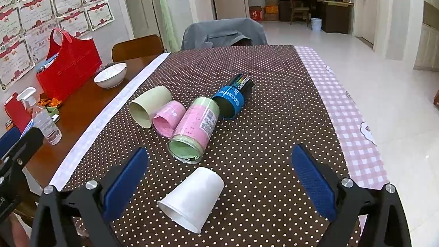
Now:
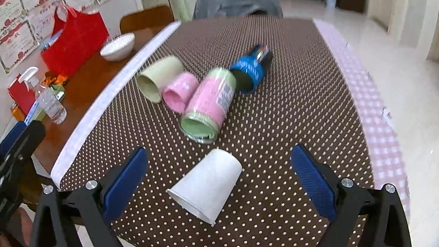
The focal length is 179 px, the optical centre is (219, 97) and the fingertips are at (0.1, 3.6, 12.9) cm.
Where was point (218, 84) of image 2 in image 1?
[203, 111]
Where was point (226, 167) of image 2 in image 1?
[211, 182]
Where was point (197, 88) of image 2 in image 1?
[184, 115]
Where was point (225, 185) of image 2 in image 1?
[209, 198]
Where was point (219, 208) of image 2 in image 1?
[204, 219]
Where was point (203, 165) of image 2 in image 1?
[189, 181]
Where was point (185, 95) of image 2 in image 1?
[173, 121]
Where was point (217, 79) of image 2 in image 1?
[201, 107]
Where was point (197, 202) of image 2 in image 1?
[185, 212]
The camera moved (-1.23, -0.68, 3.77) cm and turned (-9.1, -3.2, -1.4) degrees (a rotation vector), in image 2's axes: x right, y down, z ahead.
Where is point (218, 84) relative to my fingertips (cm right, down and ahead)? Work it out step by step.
Match in image 1: (203, 111)
Lens distortion: small
With the camera's turn undone = (203, 111) rotated by (9.1, 3.2, 1.4) degrees = (213, 82)
Parallax in x = 213 - 218 = -5 px, too small to triangulate
Depth ≈ 31.8 cm
Right of the camera = (x - centre x) · depth / focal length = (218 - 219) · 31.8 / 179 = -0.2 cm
Down from the camera = (y - centre y) · depth / focal length = (84 - 97) · 31.8 / 179 = -2.3 cm
From the fingertips = (right, down, depth) - fingertips = (-0.2, -2.3, 31.8) - (0.1, 3.6, 12.9) = (-0.3, -5.9, 18.9) cm
Between the fingers? no
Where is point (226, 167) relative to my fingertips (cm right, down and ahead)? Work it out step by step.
Match in image 1: (211, 182)
Lens distortion: too large to triangulate
Depth ≈ 21.6 cm
Right of the camera ≈ 0.9 cm
Down from the camera ≈ 8.9 cm
From the fingertips = (right, down, depth) - fingertips = (0.9, 8.9, 21.6) - (0.1, 3.6, 12.9) = (0.8, 5.3, 8.7) cm
Between the fingers? no
